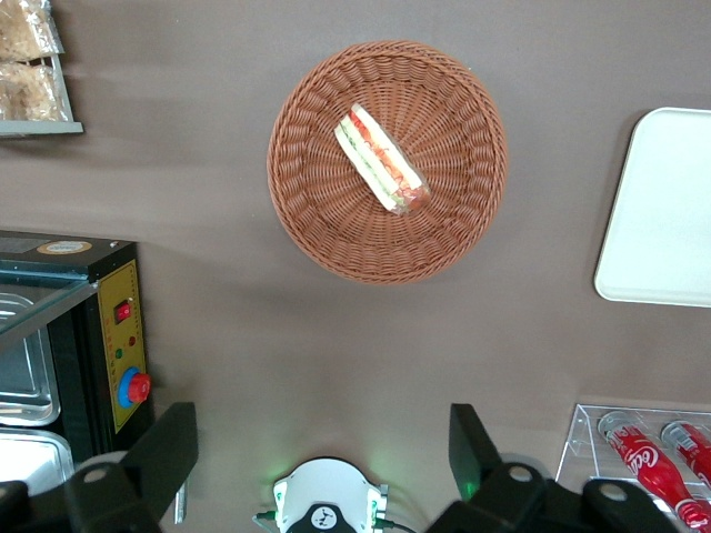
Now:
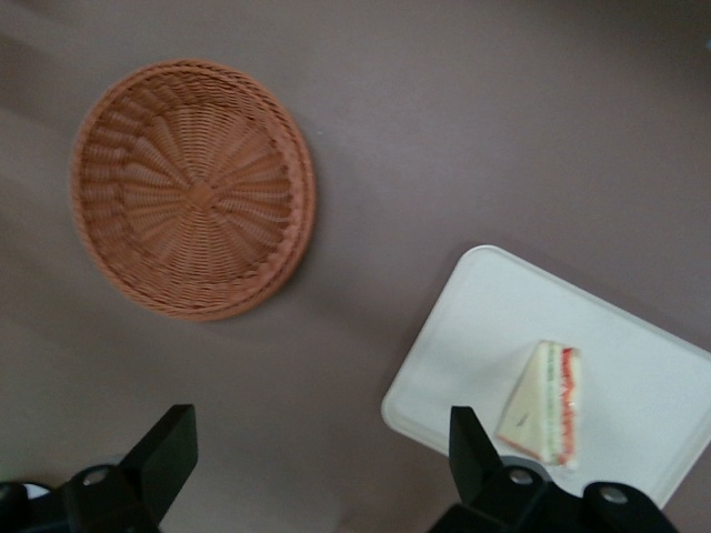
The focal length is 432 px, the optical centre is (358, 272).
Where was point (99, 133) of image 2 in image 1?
[283, 151]
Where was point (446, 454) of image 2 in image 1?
[660, 305]
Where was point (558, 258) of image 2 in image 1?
out of view
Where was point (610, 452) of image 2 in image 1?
out of view
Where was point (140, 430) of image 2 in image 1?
[389, 386]
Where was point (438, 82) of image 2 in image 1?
out of view
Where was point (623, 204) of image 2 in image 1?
out of view
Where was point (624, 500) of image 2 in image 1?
on the gripper
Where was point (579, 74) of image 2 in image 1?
out of view
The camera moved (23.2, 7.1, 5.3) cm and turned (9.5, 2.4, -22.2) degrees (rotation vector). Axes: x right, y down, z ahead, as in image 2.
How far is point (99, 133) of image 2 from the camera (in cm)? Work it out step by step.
Same point in image 1: (283, 151)
Lens distortion: small
Without the rotation = (283, 151) rotated by (-9.5, -2.4, 22.2) degrees = (304, 201)
Shift in x = 304 − 99 = 205 px
Pixels from centre = 304 − 358 = -54 px
Depth = (focal length × move right − pixels from centre × move ahead) / shift = (432 × 23.2 − (-54) × 5.3) / 205 = (10022.4 − (-286.2)) / 205 = 10308.6 / 205 = 50.3 cm
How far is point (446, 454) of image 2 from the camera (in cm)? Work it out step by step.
Same point in image 1: (660, 305)
Lens distortion: small
Without the rotation = (660, 305) rotated by (-9.5, -2.4, 22.2) degrees = (599, 487)
Shift in x = 599 − 446 = 153 px
Pixels from centre = 599 − 358 = 241 px
Depth = (focal length × move right − pixels from centre × move ahead) / shift = (432 × 23.2 − 241 × 5.3) / 153 = (10022.4 − 1277.3) / 153 = 8745.1 / 153 = 57.2 cm
